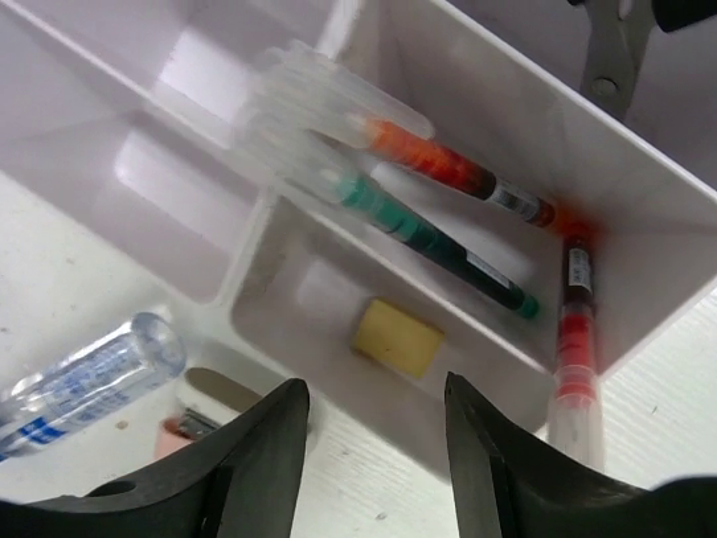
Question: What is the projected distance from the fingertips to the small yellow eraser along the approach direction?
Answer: 5.0 centimetres.

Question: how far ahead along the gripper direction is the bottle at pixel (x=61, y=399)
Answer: About 3.0 centimetres along the axis.

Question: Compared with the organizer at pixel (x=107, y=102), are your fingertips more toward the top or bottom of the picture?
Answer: The fingertips are closer to the bottom edge than the organizer at pixel (x=107, y=102).

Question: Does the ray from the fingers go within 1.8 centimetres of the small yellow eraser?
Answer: No

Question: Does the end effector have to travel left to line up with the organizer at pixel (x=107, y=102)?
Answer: Yes

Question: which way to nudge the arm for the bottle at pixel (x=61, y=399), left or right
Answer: Left.

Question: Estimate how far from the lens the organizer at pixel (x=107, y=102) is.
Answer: I'd estimate 19.7 centimetres.

